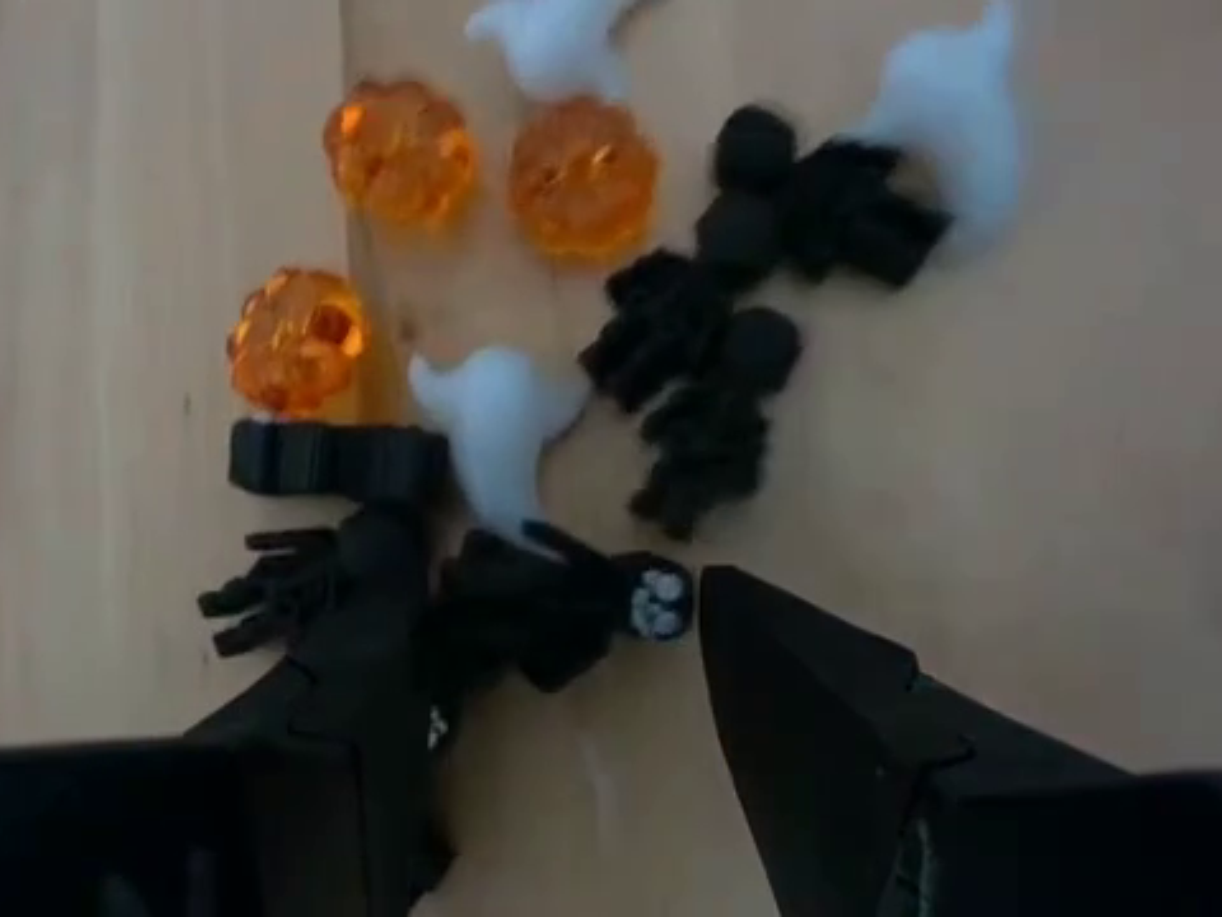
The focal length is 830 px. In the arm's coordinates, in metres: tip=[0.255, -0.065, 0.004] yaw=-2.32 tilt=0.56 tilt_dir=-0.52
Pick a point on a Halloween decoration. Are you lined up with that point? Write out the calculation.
Halloween decoration: at (696, 383)
Where the gripper would land: (613, 611)
Offset right in the image ≈ 0.012 m
Offset up in the image ≈ 0.031 m
Image right, in the arm's axes = (cos(yaw), sin(yaw)) = (cos(-2.32), sin(-2.32)) = (-0.681, -0.732)
Image up, in the arm's axes = (-sin(yaw), cos(yaw)) = (0.732, -0.681)
Move = offset right · image right + offset up · image up = 0.012 · (-0.681, -0.732) + 0.031 · (0.732, -0.681) = (0.015, -0.030) m
Goal = tip + move = (0.255, -0.065) + (0.015, -0.030) = (0.270, -0.095) m
Distance to move = √(0.015² + (-0.030)²) = 0.034 m
Lined up (within 0.02 m)? 0.034 ≥ 0.02, so no
